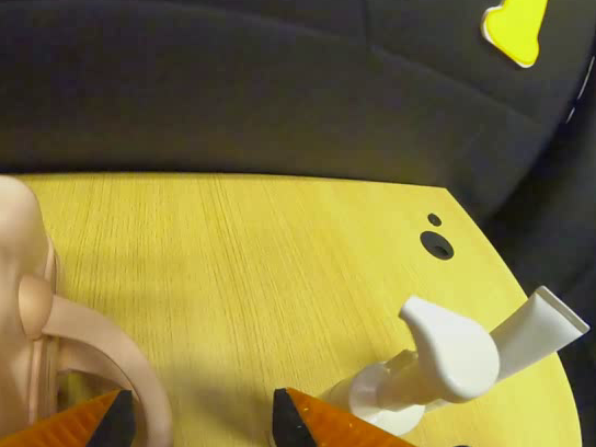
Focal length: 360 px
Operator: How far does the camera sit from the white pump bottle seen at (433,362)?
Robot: The white pump bottle seen at (433,362) sits about 10.0 centimeters away.
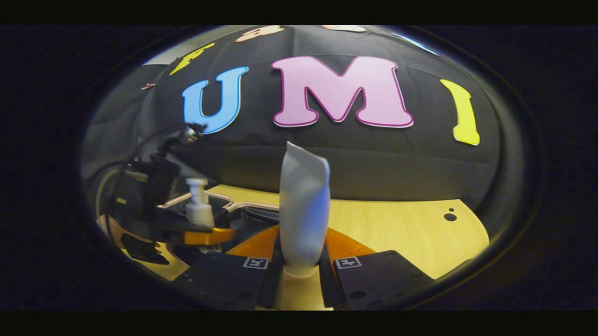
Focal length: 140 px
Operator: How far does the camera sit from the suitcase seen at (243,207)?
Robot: The suitcase seen at (243,207) sits about 38.4 centimeters away.
